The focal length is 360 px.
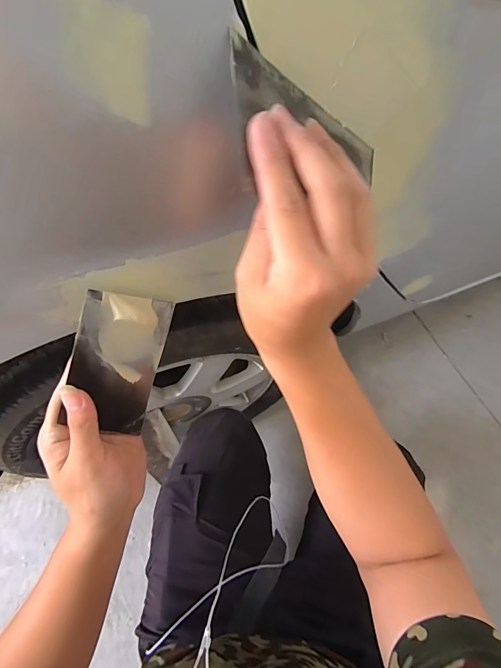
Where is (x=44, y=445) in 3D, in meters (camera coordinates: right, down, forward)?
(-0.159, 0.086, 0.280)

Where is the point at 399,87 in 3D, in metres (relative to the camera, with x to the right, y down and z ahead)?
(0.100, -0.165, 0.243)

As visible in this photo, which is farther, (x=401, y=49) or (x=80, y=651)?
(x=80, y=651)

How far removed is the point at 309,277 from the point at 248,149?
0.241 ft

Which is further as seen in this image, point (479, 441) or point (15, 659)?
point (479, 441)

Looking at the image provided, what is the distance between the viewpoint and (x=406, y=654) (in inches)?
9.72

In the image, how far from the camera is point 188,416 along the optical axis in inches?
28.46

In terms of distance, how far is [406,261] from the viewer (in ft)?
1.486

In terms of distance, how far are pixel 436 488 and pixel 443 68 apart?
0.923 metres

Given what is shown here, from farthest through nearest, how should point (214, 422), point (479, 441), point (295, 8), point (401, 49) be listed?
point (479, 441) → point (214, 422) → point (401, 49) → point (295, 8)

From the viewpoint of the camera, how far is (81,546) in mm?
294

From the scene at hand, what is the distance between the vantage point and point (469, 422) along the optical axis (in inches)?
35.68

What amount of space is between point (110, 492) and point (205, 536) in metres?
0.322

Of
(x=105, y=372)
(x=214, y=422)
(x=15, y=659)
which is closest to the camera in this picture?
(x=105, y=372)

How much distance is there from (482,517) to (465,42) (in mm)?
976

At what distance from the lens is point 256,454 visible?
700mm

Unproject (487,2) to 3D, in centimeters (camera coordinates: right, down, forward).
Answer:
(14.3, -20.0, 21.8)

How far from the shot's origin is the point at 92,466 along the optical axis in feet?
0.882

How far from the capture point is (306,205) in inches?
7.67

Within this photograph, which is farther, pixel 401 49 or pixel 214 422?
pixel 214 422

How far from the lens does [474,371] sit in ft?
3.303

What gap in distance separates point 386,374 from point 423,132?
805mm

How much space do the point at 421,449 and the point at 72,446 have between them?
899mm
